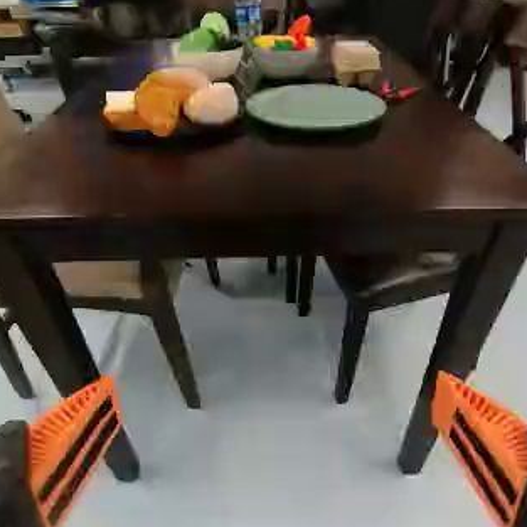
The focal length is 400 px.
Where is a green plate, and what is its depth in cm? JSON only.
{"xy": [315, 106], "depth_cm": 76.3}
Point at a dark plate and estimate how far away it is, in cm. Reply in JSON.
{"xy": [164, 135], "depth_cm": 62.5}
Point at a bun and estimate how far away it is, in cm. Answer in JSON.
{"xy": [212, 103], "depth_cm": 67.3}
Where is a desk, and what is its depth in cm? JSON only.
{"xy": [276, 189], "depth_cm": 53.0}
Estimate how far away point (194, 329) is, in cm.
136.2
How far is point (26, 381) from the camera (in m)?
1.130
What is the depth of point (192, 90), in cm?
74.4
